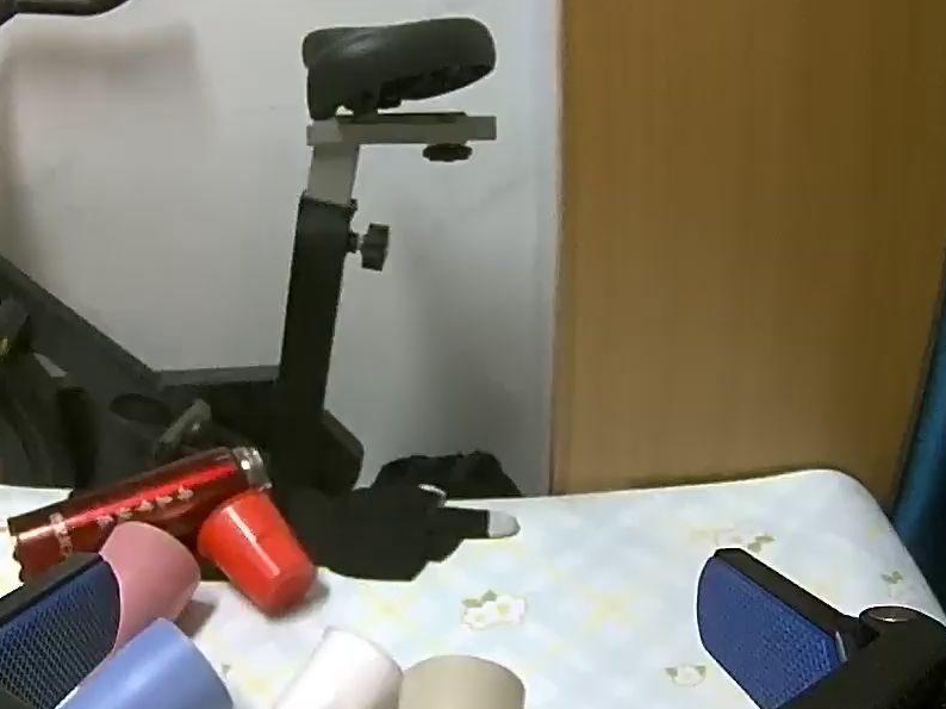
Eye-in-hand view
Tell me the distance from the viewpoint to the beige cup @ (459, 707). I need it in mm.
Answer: 457 mm
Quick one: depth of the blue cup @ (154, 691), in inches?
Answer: 18.6 in
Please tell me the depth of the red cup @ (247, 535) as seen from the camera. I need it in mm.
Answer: 611 mm
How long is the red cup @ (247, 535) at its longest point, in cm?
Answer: 9.0 cm
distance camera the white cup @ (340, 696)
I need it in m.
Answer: 0.482 m
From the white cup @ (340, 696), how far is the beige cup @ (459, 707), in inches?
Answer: 2.9 in
